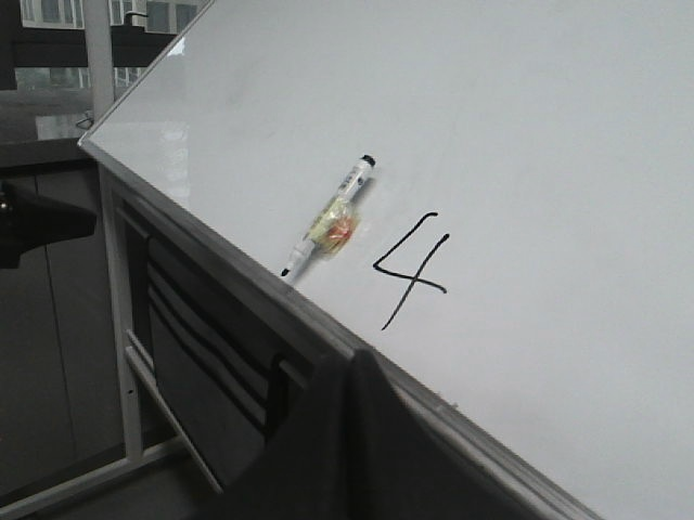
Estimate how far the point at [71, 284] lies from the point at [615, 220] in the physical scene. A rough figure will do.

1032 mm

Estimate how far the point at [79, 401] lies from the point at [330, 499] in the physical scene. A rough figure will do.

1294 mm

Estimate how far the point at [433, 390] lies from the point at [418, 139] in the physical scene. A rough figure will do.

237 mm

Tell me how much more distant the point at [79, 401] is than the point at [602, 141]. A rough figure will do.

791 mm

